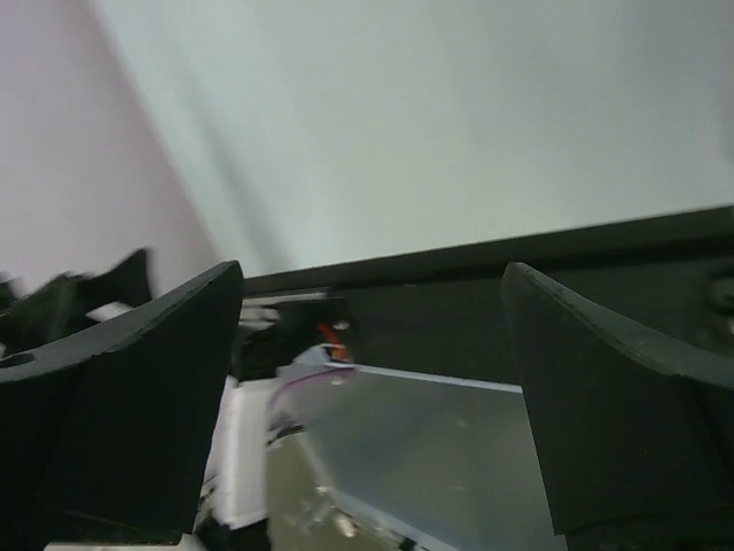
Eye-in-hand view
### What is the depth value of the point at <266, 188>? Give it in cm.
63 centimeters

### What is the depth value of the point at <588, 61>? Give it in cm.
30 centimeters

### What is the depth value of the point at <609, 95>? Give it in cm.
30 centimeters

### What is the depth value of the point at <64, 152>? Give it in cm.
79 centimeters

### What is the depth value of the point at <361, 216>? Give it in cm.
51 centimeters

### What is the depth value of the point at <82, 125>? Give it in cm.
82 centimeters

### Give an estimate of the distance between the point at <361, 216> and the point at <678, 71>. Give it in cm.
32 centimeters

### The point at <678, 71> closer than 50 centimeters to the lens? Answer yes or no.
yes

